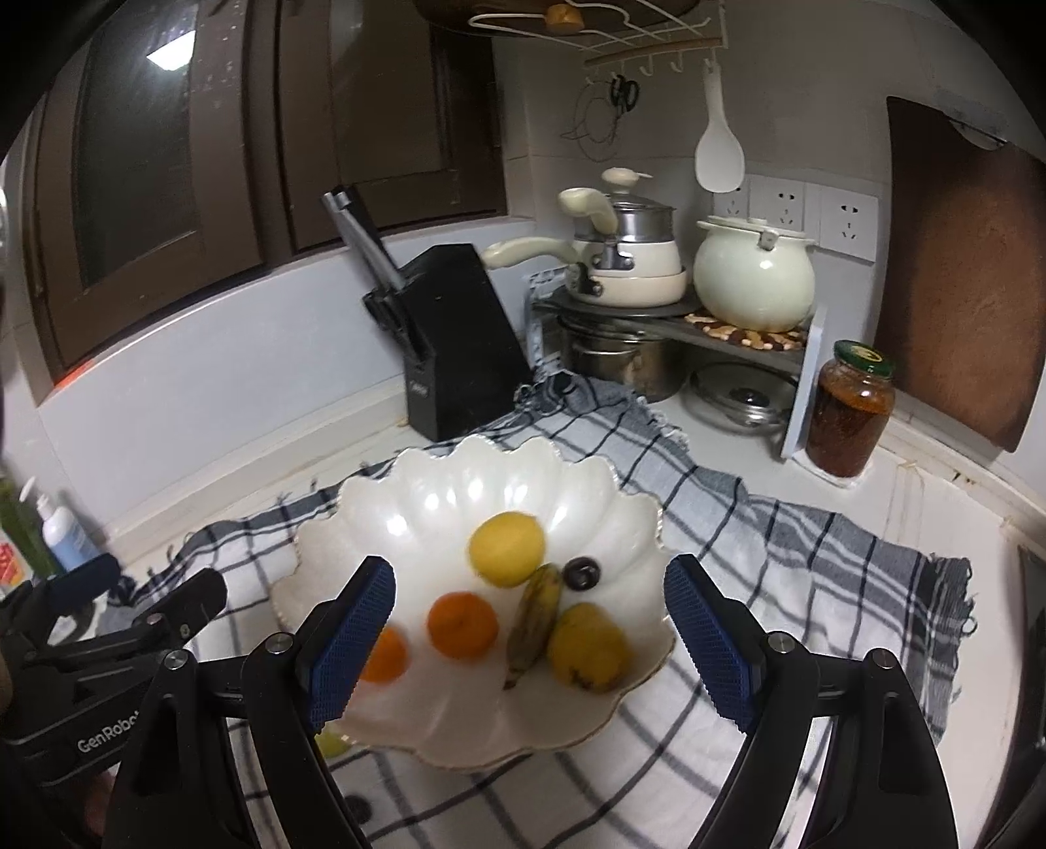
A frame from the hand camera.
Q: Which of the yellow mango or the jar could the wrist camera touch with a shorter straight move?
A: The yellow mango
Q: If the yellow lemon were shoved straight toward the jar, which way would it slide in the camera's view, right or left?
A: Right
Q: If a card slides sideways across the lens and the yellow lemon is still visible after the jar is hidden, which side did the card come from, right or left?
A: Right
Q: If they were matching objects, which would take up fewer pixels in this wrist-camera shot, the jar or the yellow mango?
A: The jar
